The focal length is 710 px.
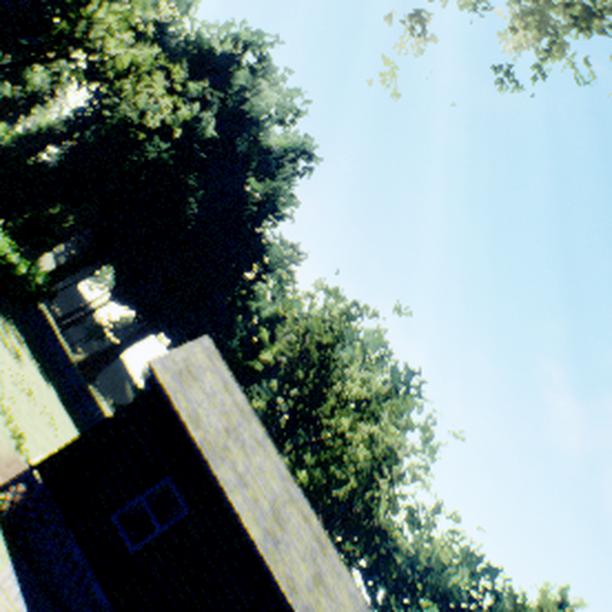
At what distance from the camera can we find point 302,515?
2370cm

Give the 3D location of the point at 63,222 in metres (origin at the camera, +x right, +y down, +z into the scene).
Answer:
(-17.44, -6.54, 52.86)

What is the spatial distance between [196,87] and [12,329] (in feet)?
122

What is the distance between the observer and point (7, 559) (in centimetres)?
1717

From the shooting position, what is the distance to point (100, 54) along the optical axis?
192 ft

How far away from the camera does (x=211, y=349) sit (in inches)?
969

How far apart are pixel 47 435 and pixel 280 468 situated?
1421 cm

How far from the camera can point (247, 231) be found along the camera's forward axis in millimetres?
78947

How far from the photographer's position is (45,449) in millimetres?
31128

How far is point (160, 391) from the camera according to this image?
18.6 meters

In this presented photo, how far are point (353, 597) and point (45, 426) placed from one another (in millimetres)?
17438

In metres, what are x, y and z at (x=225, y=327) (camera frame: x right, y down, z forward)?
(-8.45, 1.45, 79.43)

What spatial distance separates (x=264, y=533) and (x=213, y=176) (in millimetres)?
57098

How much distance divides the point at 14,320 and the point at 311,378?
25966mm

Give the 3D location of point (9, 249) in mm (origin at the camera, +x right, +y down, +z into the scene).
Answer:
(-15156, -3334, 38147)

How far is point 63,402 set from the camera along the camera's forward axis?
163 ft

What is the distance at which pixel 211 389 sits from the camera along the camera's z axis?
868 inches
